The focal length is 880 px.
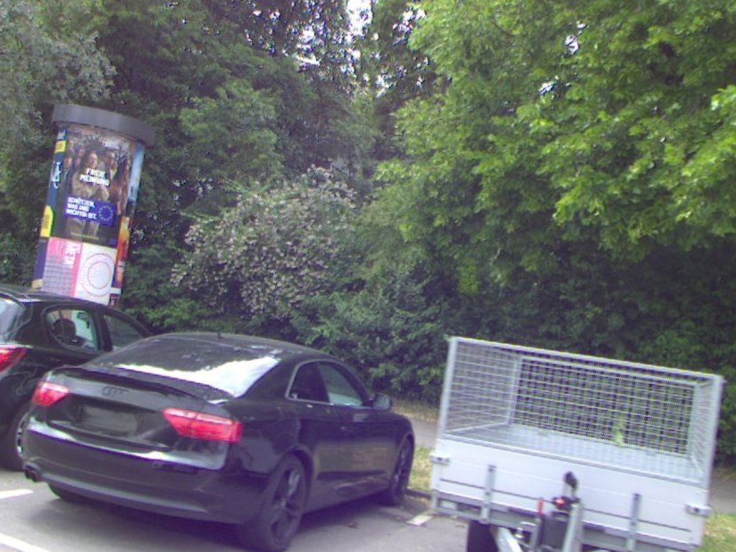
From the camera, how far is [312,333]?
17762 mm

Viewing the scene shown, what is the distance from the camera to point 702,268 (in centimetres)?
1373

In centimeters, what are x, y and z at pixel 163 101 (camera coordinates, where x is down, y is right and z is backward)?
(-395, -484, -2085)

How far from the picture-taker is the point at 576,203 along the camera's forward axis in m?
12.2

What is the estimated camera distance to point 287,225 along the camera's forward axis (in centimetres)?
1875

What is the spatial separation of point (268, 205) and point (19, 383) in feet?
36.7

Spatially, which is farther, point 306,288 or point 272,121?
point 272,121

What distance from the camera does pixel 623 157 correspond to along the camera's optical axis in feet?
41.6

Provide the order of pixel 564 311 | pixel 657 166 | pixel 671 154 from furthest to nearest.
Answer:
pixel 564 311 → pixel 657 166 → pixel 671 154

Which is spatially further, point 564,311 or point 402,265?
point 402,265

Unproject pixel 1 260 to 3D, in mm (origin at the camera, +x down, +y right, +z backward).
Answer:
(-385, -9510, -22564)

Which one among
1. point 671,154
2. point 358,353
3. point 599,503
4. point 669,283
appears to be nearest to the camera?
point 599,503

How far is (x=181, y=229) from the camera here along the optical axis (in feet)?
68.8

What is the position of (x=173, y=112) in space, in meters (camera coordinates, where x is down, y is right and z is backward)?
(-3.68, -4.55, -20.69)

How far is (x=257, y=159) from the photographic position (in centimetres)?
1962

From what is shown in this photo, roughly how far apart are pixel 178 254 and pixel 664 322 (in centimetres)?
1096

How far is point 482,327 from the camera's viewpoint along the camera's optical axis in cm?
1648

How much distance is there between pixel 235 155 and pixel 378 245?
377cm

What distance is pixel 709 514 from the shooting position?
15.8 ft

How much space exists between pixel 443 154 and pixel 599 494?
1269cm

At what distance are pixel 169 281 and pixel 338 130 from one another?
6.51 m

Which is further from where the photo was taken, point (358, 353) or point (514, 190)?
point (358, 353)

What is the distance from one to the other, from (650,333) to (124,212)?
8.64 meters
